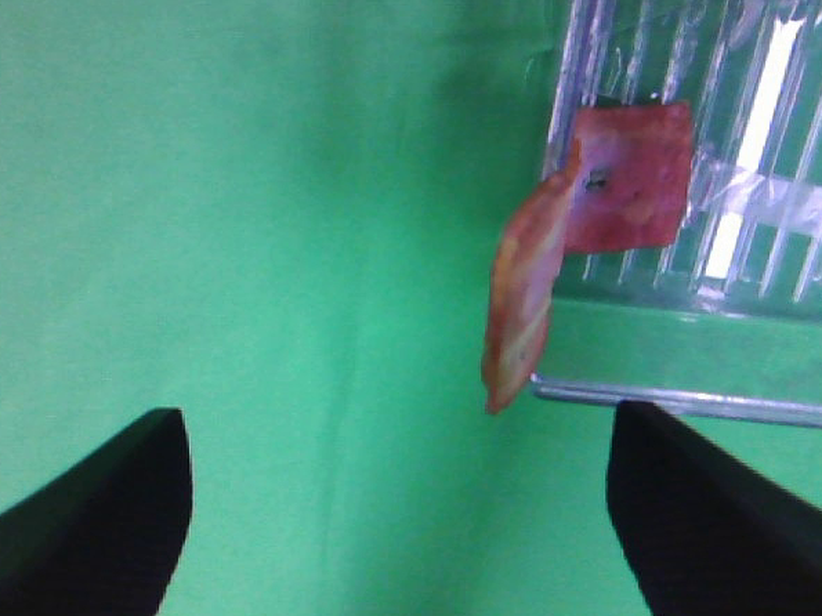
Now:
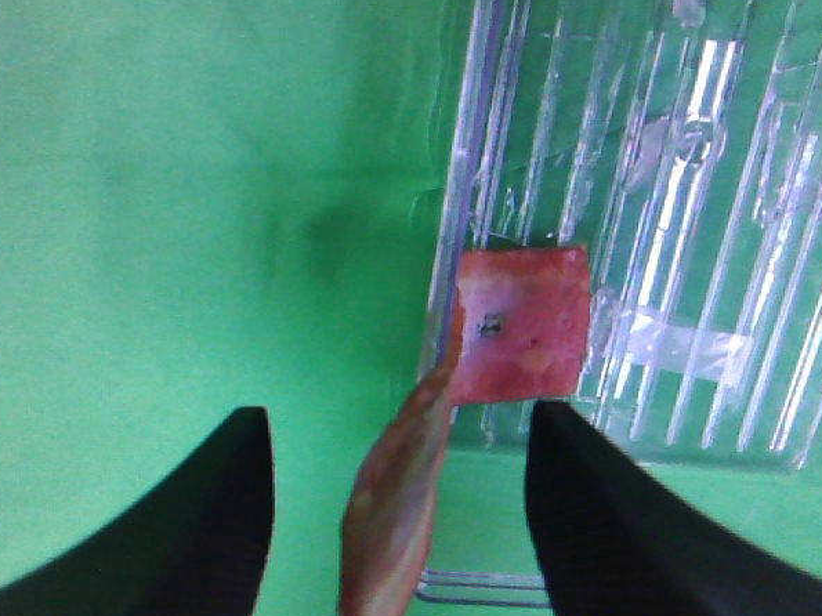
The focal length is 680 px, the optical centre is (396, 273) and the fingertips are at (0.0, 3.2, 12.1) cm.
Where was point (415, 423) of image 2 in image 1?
[548, 202]
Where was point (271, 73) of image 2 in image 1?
out of view
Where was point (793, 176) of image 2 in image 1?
out of view
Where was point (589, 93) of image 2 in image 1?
out of view
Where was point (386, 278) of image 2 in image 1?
[500, 138]
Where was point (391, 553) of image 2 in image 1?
[524, 314]
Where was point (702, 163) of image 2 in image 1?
[803, 21]
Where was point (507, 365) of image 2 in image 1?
[611, 217]
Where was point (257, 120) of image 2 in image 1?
out of view
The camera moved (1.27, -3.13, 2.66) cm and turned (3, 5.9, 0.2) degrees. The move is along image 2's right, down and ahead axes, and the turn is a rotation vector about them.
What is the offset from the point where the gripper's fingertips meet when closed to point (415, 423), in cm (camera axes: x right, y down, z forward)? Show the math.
Same point in image 1: (548, 202)
Lens distortion: small
With the camera's turn undone = (548, 202) rotated by (-3, -5.9, -0.2) degrees = (475, 238)
Disparity in y = 238 - 423 = -185 px
Pixels from centre = 238 - 273 = -35 px
Depth = (focal length * move down - pixels from centre * move ahead) / disparity = (680 * (-3.13) - (-35) * 2.66) / (-185) = (-2128.4 - (-93.1)) / (-185) = -2035.3 / (-185) = 11.0 cm
Right of the camera = (x - centre x) * depth / focal length = (415 - 396) * 11.0 / 680 = 0.3 cm
Down from the camera = (y - centre y) * depth / focal length = (423 - 273) * 11.0 / 680 = 2.4 cm
Offset = (right, down, depth) - fingertips = (0.3, 2.4, 11.0) - (0.0, 3.2, 12.1) = (0.3, -0.8, -1.1) cm
Is that point where the fingertips would close? maybe
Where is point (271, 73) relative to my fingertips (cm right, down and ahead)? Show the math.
Same point in image 1: out of view, so can't triangulate
Depth: about 16.3 cm
Right of the camera = (x - centre x) * depth / focal length = (271 - 396) * 16.3 / 680 = -3.0 cm
Down from the camera = (y - centre y) * depth / focal length = (73 - 273) * 16.3 / 680 = -4.8 cm
Offset = (right, down, depth) - fingertips = (-3.0, -4.8, 16.3) - (0.0, 3.2, 12.1) = (-3.0, -8.0, 4.2) cm
Is that point where the fingertips would close? no
